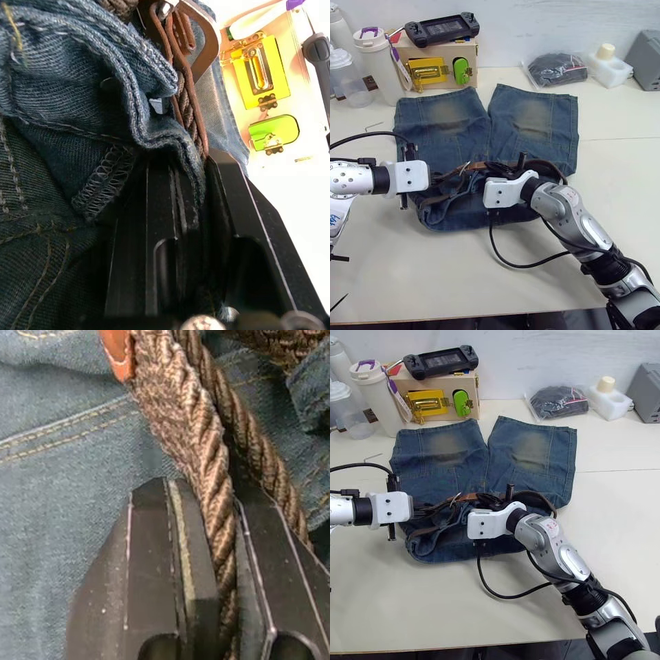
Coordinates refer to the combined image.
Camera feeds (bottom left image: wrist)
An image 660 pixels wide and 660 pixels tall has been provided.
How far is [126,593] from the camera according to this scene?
0.199ft

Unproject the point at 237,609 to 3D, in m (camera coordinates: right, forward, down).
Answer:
(0.010, 0.065, 0.015)

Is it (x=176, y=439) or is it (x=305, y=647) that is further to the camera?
(x=176, y=439)

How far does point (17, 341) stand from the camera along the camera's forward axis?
18.8 cm

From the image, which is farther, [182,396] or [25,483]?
[25,483]

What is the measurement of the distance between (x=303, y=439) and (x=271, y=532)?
0.054m

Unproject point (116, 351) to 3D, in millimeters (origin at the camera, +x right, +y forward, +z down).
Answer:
(-9, 91, -28)

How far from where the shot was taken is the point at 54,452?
17.0 centimetres

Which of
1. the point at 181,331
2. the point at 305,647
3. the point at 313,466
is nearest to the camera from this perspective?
the point at 305,647

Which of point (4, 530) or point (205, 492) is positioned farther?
point (4, 530)

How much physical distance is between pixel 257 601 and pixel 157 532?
17mm

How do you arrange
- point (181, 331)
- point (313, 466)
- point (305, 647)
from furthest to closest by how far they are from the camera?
1. point (313, 466)
2. point (181, 331)
3. point (305, 647)

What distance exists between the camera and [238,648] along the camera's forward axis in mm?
65

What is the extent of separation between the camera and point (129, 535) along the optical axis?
68mm

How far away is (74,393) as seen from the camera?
0.169 m

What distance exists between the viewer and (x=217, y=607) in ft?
0.207

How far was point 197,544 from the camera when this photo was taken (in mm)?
68

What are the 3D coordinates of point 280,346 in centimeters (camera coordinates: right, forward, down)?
(2.5, 10.2, -3.2)

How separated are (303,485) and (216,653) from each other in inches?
2.33

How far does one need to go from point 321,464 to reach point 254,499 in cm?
4.5

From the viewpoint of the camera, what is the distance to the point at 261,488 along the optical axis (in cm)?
7.6
